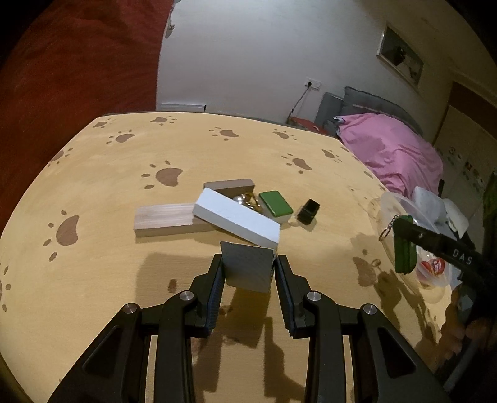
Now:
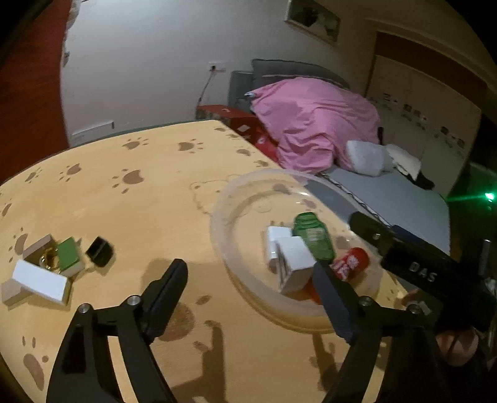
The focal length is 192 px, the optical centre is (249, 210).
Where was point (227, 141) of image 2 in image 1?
[354, 161]
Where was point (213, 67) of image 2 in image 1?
[310, 83]
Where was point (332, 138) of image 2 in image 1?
[405, 181]
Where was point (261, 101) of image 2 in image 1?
[347, 129]
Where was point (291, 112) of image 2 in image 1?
[375, 147]
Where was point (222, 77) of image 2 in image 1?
[315, 95]
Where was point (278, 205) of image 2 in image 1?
hidden
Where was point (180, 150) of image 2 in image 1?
[326, 156]
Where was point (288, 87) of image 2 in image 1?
[373, 122]
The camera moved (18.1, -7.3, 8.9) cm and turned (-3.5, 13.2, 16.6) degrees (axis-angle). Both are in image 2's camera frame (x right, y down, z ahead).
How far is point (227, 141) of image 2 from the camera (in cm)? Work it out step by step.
Match in image 1: (354, 161)
Lens distortion: too large to triangulate
Depth by eye ≈ 42.8 cm
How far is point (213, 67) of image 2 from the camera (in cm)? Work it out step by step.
Match in image 1: (310, 83)
Lens distortion: too large to triangulate
Depth by eye ≈ 135.4 cm
